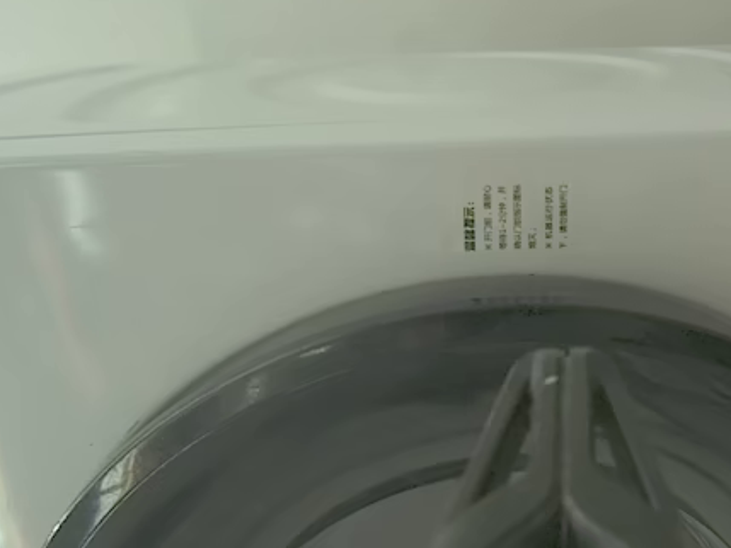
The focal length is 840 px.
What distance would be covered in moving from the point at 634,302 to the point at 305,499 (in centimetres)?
18.5

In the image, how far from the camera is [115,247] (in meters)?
0.403

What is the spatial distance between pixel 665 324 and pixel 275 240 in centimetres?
17.5

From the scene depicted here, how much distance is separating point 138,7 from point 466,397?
2.462ft

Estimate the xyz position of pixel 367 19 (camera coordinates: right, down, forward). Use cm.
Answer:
(0.8, -27.9, 98.6)

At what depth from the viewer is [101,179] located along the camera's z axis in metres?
0.394

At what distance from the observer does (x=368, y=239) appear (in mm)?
389

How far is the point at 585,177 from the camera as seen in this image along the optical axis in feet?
1.217

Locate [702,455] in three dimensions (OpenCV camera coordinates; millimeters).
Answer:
(160, 87, 378)

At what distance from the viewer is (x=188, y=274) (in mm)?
403

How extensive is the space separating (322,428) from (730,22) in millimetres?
790

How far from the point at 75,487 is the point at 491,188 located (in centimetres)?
24.4

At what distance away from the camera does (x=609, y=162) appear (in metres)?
0.368

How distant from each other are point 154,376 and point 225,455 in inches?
1.95

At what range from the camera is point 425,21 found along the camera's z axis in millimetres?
979

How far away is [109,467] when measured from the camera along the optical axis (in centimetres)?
41.5

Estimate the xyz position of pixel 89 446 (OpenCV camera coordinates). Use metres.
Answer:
(-0.124, 0.082, 0.433)

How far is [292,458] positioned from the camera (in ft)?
1.331
